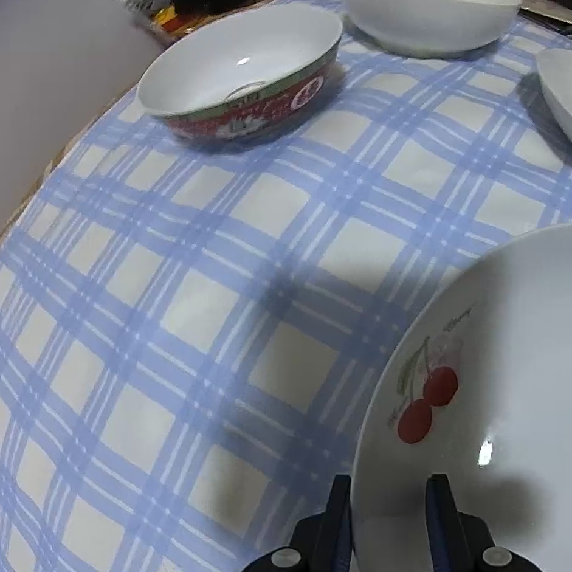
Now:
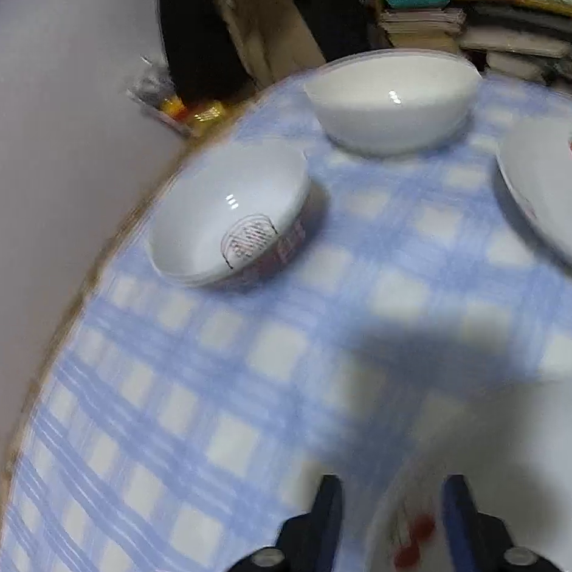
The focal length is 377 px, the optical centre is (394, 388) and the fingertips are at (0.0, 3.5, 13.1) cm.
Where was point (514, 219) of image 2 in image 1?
[544, 126]
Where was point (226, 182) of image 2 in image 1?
[241, 39]
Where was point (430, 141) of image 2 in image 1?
[458, 51]
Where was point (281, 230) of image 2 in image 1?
[302, 75]
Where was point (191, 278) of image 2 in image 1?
[179, 114]
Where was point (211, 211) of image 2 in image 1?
[217, 62]
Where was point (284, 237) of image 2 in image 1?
[303, 85]
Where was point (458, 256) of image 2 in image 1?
[486, 144]
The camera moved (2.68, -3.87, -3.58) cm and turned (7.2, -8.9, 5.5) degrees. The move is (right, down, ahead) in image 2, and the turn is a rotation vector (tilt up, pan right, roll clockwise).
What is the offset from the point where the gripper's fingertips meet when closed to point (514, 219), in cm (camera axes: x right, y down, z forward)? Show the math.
In image 1: (544, 126)
Lens distortion: too large to triangulate
Depth ≈ 21.6 cm
Right of the camera ≈ 7.7 cm
Down from the camera ≈ -10.9 cm
Offset = (right, down, depth) − fingertips = (7.7, -10.9, 21.6) − (0.0, 3.5, 13.1) = (7.7, -14.4, 8.5) cm
If I closed now, would that point be between the fingertips? no
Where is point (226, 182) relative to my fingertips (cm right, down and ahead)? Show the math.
In image 1: (241, 39)
Lens distortion: too large to triangulate
Depth ≈ 21.4 cm
Right of the camera ≈ -11.7 cm
Down from the camera ≈ -14.4 cm
Offset = (right, down, depth) − fingertips = (-11.7, -14.4, 21.4) − (0.0, 3.5, 13.1) = (-11.7, -17.9, 8.3) cm
If I closed now, would that point be between the fingertips? no
